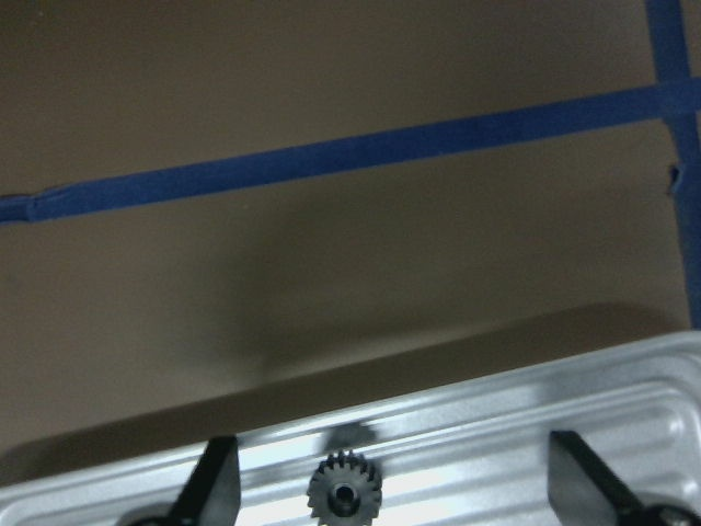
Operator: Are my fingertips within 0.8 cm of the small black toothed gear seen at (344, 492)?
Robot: No.
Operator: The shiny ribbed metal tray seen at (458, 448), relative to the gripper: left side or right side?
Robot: Right.
